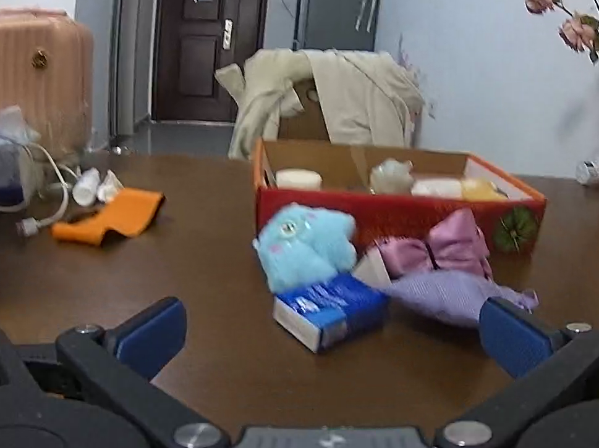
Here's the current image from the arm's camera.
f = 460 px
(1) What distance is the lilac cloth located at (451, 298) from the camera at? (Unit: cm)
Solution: 32.4 centimeters
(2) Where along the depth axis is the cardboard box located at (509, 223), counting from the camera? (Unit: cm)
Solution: 49.1 centimeters
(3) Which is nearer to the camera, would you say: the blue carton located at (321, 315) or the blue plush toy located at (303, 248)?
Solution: the blue carton
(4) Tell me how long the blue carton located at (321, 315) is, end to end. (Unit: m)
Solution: 0.082 meters
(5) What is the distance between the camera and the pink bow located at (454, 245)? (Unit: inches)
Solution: 15.9 inches
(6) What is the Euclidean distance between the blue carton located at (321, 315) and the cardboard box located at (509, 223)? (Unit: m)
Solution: 0.271 meters
